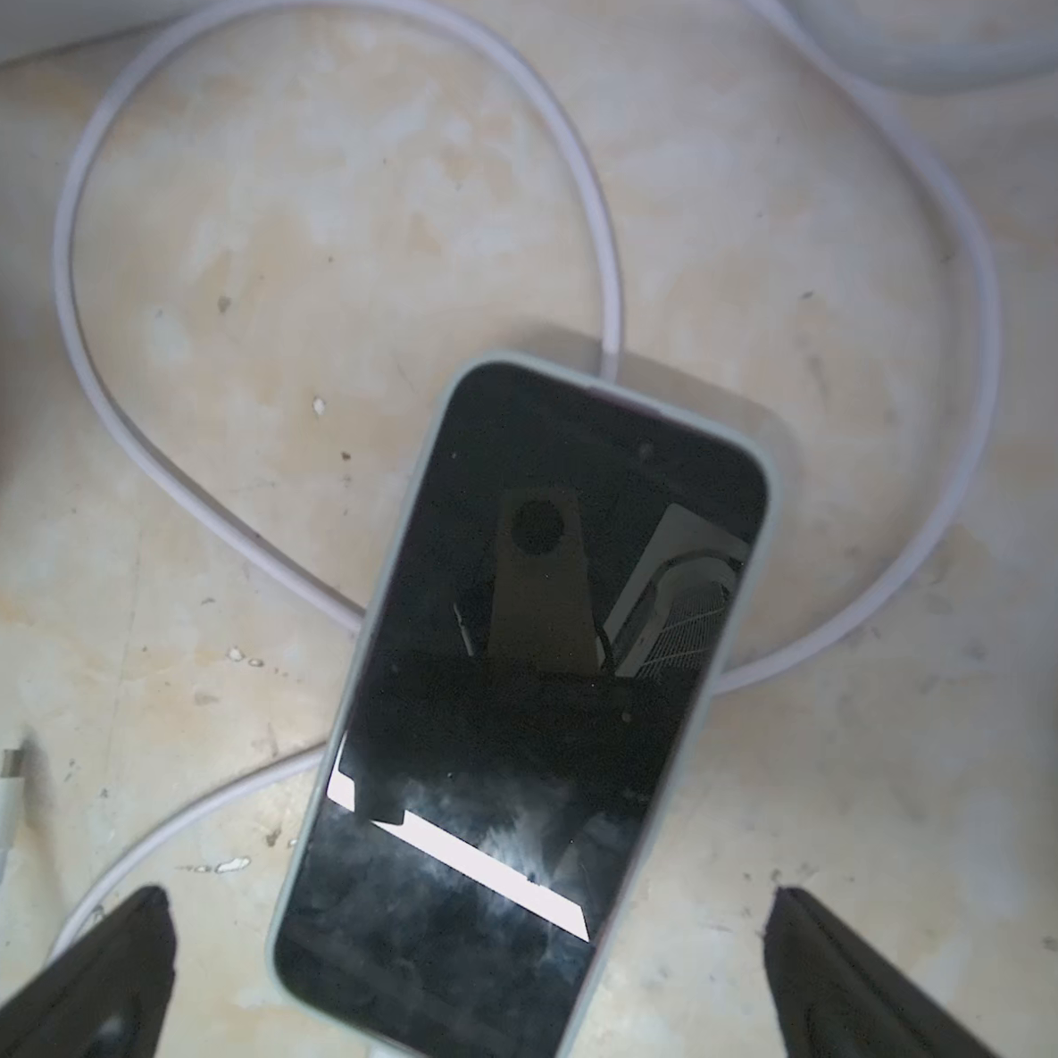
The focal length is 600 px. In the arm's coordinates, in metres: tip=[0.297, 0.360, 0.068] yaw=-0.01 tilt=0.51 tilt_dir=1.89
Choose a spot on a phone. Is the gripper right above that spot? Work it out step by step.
Phone: pixel (575, 557)
Spot straight below the gripper: (508, 798)
Offset right in the image: about 0.014 m
Offset up in the image: about 0.051 m
Image right, in the arm's axes = (cos(yaw), sin(yaw)) = (cos(-0.01), sin(-0.01)) = (1.000, -0.010)
Image up, in the arm's axes = (-sin(yaw), cos(yaw)) = (0.010, 1.000)
Move = offset right * image right + offset up * image up = 0.014 * (1.000, -0.010) + 0.051 * (0.010, 1.000) = (0.015, 0.051) m
Goal = tip + move = (0.297, 0.360) + (0.015, 0.051) = (0.312, 0.411) m
Distance to move = sqrt(0.015^2 + 0.051^2) = 0.053 m
Lined up (within 0.02 m)? 0.053 >= 0.02, so no
